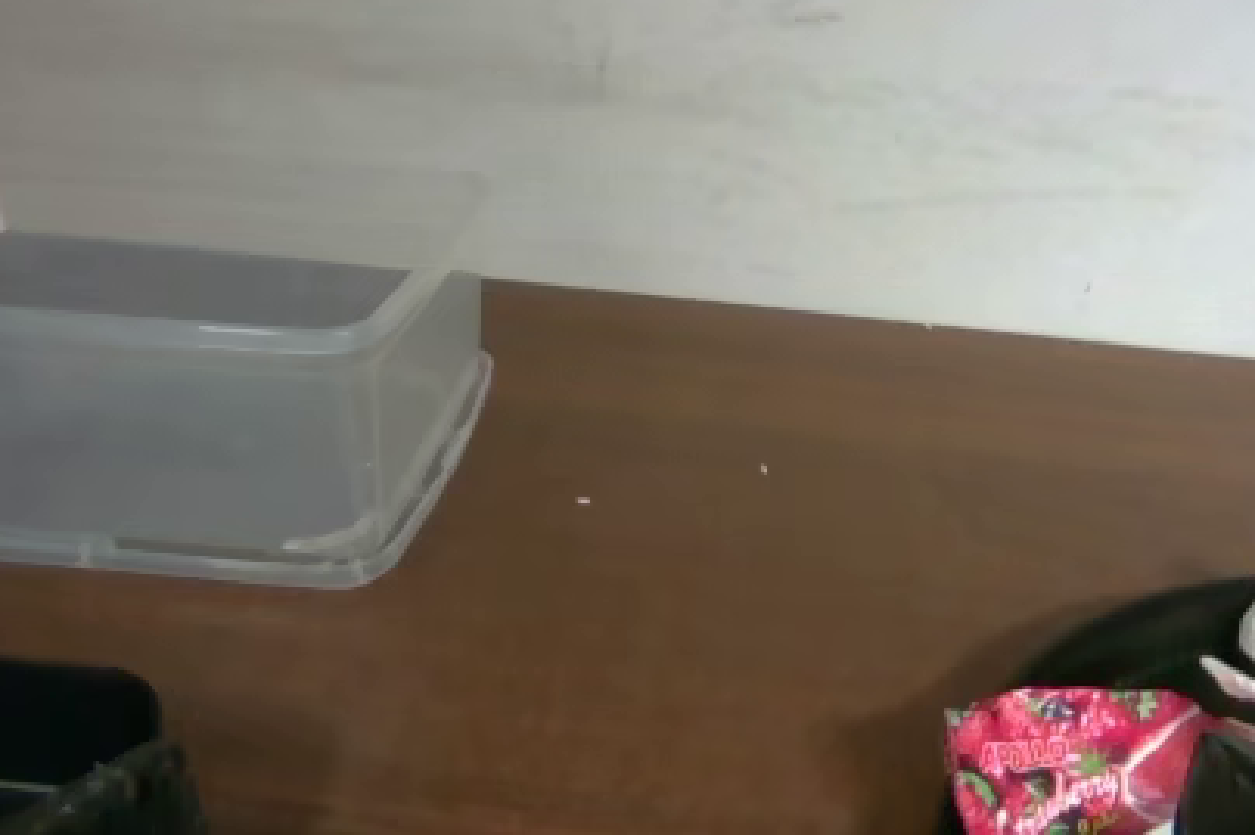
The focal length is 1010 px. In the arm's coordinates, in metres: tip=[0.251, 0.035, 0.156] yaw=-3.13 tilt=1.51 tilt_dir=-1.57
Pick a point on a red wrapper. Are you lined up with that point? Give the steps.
Red wrapper: pixel (1073, 755)
Spot straight below the gripper: below the picture
Error right in the picture ≈ 0.122 m
Error up in the picture ≈ 0.147 m
Picture right, in the arm's axes = (cos(yaw), sin(yaw)) = (cos(-3.13), sin(-3.13)) = (-1.000, -0.012)
Picture up, in the arm's axes = (-sin(yaw), cos(yaw)) = (0.012, -1.000)
Move = error right · picture right + error up · picture up = 0.122 · (-1.000, -0.012) + 0.147 · (0.012, -1.000) = (-0.120, -0.148) m
Target = tip + move = (0.251, 0.035) + (-0.120, -0.148) = (0.131, -0.113) m
Length of the move = √((-0.120)² + (-0.148)²) = 0.191 m
Lined up (within 0.02 m)? 0.191 ≥ 0.02, so no
